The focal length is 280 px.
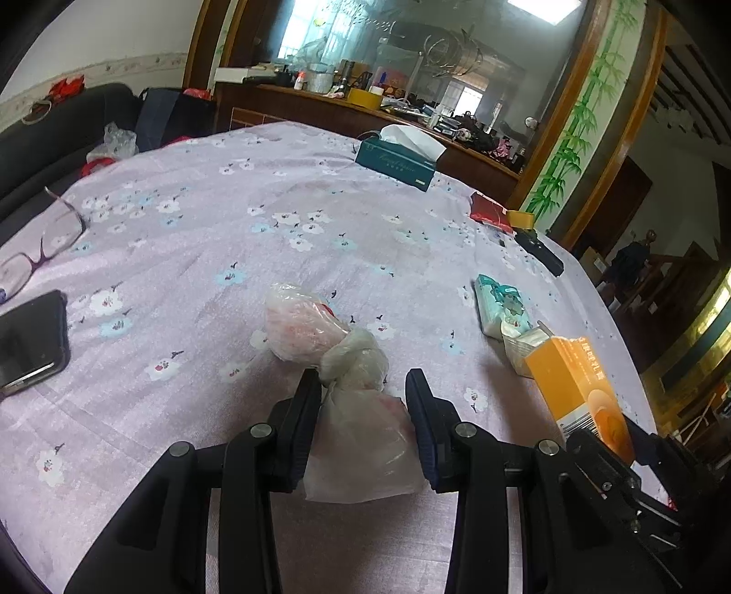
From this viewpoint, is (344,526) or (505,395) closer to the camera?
(344,526)

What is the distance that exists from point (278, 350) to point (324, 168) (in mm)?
379

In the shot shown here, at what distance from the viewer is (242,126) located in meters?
0.864

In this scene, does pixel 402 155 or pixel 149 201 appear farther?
pixel 402 155

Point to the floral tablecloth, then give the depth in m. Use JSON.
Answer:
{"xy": [192, 255], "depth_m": 0.196}

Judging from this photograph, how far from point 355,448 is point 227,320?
123mm

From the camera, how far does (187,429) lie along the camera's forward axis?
11.2cm

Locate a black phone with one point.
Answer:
(27, 343)

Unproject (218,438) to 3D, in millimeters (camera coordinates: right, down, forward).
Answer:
(-73, 68, 116)

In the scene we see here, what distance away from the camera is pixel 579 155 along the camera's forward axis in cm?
68.8

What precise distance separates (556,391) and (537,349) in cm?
3.0

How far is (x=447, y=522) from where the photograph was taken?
0.380 feet

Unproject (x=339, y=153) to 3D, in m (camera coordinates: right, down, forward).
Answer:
(-0.047, -0.295, 0.495)

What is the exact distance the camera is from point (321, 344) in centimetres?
11.0

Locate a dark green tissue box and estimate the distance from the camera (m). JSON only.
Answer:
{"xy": [394, 160], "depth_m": 0.459}

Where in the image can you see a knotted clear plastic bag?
[360,438]

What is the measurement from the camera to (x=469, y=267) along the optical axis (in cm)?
32.4

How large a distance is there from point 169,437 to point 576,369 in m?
0.226

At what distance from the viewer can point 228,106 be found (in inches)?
32.70

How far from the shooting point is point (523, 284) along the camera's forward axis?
34.9 cm

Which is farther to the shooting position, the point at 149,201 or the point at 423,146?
the point at 423,146
